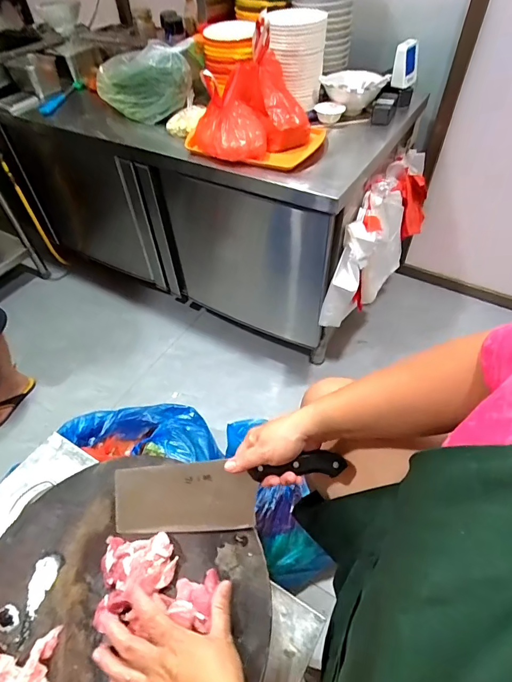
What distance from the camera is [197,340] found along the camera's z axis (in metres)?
1.64

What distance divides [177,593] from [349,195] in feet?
3.32

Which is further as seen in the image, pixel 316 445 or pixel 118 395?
pixel 118 395

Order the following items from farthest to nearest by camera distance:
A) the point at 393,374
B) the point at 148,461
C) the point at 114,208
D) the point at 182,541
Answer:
the point at 114,208
the point at 148,461
the point at 182,541
the point at 393,374

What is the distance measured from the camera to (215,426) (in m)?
1.42

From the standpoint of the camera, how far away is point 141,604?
0.39 metres

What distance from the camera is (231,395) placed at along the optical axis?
4.899 ft

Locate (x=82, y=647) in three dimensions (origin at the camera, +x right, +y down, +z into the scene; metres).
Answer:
(-0.184, 0.325, 0.412)

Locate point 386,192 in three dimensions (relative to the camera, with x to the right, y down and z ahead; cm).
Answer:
(38.7, -44.3, 115.1)

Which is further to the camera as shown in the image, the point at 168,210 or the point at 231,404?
the point at 231,404

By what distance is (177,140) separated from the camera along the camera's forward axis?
115.1cm

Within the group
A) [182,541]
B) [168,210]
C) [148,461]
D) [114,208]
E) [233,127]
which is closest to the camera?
[182,541]

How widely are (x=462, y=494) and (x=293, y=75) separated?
50.17 inches

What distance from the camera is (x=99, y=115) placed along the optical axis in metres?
1.45

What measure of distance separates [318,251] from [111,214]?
1.17m

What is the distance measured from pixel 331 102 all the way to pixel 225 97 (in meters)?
0.37

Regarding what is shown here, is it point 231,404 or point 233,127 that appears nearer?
point 233,127

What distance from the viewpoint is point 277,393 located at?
1526 millimetres

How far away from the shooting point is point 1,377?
1476 mm

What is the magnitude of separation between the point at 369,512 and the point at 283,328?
1.02m

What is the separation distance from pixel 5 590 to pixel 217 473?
10.79 inches

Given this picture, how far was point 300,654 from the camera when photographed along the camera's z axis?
16.89 inches

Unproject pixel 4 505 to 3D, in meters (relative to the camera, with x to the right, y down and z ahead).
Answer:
(-0.356, 0.233, 0.547)
